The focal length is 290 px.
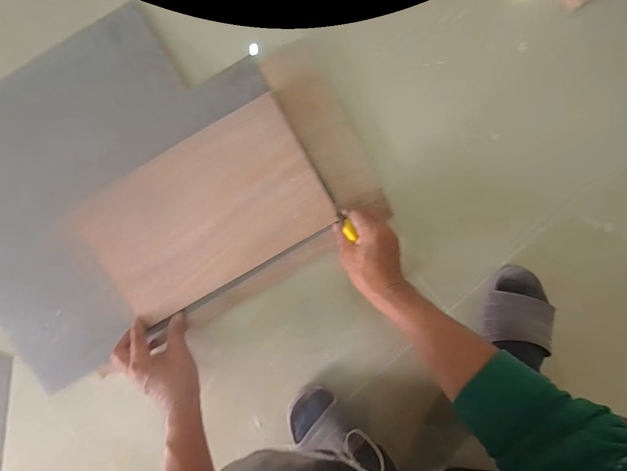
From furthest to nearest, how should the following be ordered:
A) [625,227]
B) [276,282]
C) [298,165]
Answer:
[625,227], [276,282], [298,165]

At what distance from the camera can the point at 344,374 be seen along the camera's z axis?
19.20 inches

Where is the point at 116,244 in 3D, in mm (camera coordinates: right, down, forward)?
(-283, 13, 419)

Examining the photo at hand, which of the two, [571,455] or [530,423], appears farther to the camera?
[530,423]

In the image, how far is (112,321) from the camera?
1.464 feet

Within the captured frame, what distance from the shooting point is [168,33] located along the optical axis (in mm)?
436

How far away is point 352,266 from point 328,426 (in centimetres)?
26.7

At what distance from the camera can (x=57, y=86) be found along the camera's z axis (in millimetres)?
408

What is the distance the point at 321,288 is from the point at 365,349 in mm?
129

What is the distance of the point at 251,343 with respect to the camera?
1.564 feet

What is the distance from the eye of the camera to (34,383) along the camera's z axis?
462 millimetres

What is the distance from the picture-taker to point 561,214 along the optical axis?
0.628m

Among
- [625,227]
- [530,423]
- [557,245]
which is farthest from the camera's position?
[557,245]

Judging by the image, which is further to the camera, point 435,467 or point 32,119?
point 435,467

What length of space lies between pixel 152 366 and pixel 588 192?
2.749 ft

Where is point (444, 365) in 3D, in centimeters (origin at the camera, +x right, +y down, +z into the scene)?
(14.6, 14.5, 32.4)

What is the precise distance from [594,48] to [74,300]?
991 mm

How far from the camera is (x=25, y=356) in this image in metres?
0.450

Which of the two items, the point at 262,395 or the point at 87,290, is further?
the point at 262,395

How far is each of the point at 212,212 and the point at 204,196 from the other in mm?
25

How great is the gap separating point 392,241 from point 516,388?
7.83 inches

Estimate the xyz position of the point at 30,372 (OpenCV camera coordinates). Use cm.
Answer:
(-45.0, 21.7, 46.2)

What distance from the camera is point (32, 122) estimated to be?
16.49 inches
